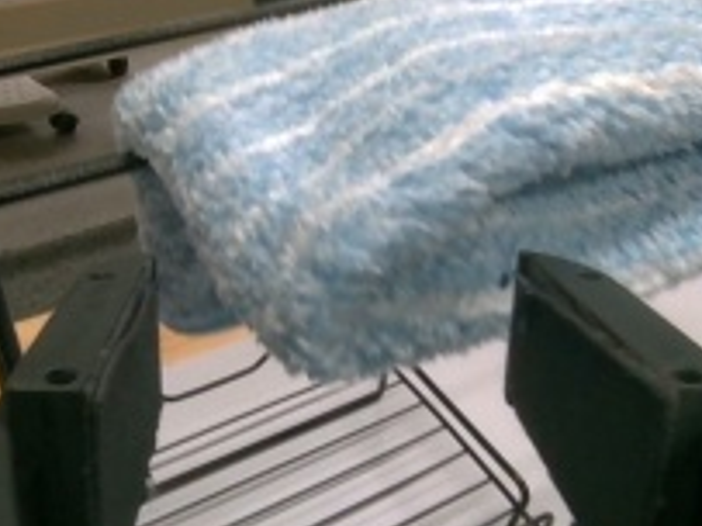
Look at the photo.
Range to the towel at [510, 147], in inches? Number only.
5.3
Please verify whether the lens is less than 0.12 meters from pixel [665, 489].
Yep.
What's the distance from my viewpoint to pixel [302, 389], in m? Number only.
0.446
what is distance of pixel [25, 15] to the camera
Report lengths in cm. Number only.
128.8
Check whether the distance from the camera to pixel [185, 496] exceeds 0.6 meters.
Nope.
